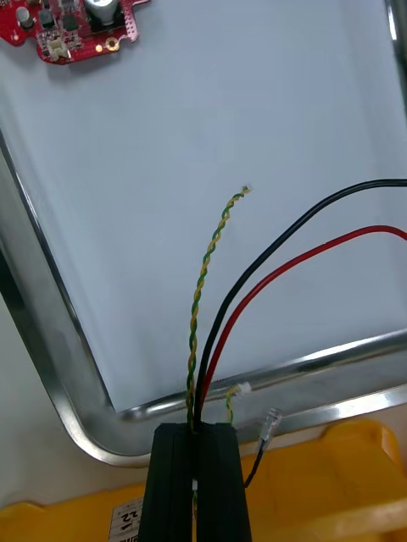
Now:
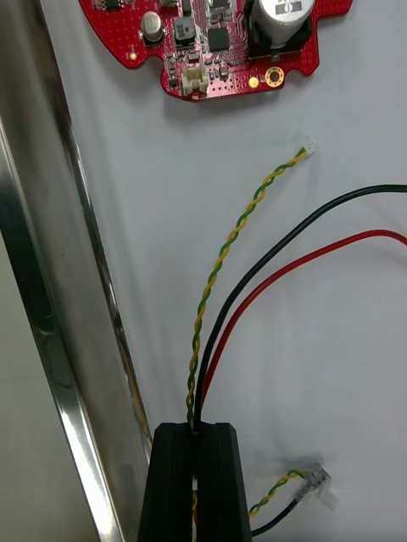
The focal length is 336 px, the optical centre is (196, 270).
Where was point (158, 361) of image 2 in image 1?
[73, 257]
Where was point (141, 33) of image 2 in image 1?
[18, 22]
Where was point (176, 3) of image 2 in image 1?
[39, 1]
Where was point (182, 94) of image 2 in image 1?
[53, 60]
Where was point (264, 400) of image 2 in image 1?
[153, 274]
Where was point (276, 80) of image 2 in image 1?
[113, 45]
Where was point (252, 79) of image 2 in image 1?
[97, 46]
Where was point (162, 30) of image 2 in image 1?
[32, 19]
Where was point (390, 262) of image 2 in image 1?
[213, 158]
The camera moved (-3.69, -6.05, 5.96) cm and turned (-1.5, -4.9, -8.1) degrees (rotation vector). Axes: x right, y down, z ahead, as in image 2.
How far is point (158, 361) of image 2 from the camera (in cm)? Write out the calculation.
Match in image 1: (73, 257)
Lens distortion: small
Corrected for the turn = (73, 257) rotated by (1.5, 4.9, 8.1) degrees = (108, 234)
Parallax in y = 234 - 361 = -127 px
Pixels from centre = 234 - 270 = -36 px
Depth = (focal length * move down - pixels from centre * move ahead) / parallax = (336 * (-6.05) - (-36) * 5.96) / (-127) = (-2032.8 - (-214.56)) / (-127) = -1818.24 / (-127) = 14.3 cm
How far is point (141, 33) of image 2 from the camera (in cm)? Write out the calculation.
Match in image 1: (18, 22)
Lens distortion: too large to triangulate
Estimated depth: about 10.4 cm
